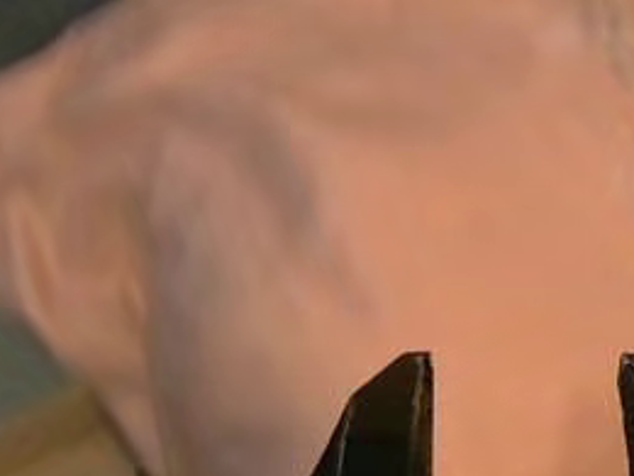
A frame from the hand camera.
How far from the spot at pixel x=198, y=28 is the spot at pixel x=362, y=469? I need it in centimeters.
~41.6 centimeters
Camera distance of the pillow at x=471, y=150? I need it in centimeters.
~42.4 centimeters
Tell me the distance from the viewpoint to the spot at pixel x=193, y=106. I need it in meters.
~0.458 meters
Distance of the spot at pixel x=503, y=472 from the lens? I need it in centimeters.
~38.2 centimeters
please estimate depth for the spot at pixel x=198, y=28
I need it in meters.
~0.480 meters
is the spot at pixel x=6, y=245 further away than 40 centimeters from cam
yes
